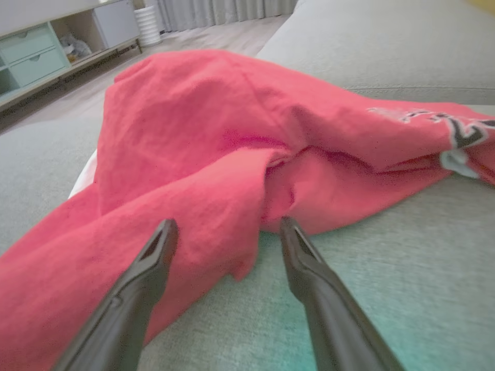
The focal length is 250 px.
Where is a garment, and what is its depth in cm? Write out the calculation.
Position in the image: (241, 145)
Edges: (169, 53), (252, 266)
Apparent size = √((252 − 169)² + (266 − 53)²) = 229 px
Physical size ≈ 12.0 cm
Depth = focal length × physical size / apparent size = 250 × 12.0 / 229 = 13.1 cm
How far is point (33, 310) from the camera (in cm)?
9.8
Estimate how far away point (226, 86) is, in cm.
12.6
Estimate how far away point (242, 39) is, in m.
2.25
